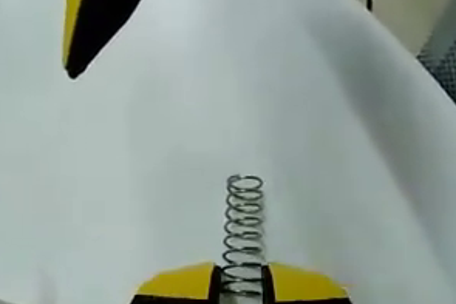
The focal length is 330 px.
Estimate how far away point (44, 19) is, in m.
0.285
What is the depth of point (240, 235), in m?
0.132
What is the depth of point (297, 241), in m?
0.128
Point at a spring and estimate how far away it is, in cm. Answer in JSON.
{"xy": [246, 198], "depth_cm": 14.2}
